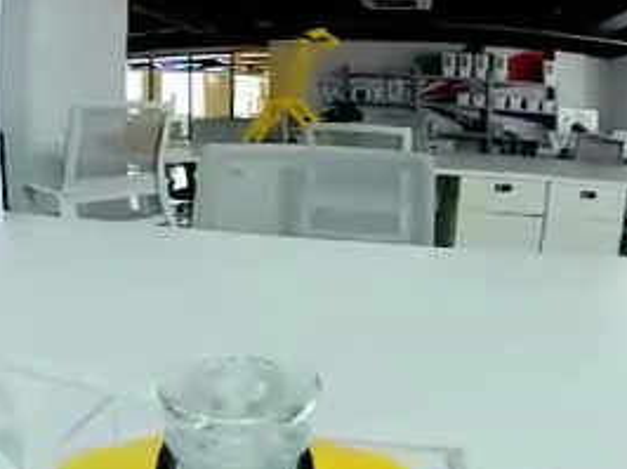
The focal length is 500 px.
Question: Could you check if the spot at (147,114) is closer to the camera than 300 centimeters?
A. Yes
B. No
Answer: A

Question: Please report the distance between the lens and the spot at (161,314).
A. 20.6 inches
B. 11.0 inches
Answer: A

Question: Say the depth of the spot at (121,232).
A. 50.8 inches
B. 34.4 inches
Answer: B

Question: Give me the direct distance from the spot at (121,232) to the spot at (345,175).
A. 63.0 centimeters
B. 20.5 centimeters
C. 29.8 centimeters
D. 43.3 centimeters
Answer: D

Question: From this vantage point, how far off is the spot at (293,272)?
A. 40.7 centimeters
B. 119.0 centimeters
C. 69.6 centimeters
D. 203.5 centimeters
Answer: C

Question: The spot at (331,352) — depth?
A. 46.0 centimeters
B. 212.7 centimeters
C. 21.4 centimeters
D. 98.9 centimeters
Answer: A

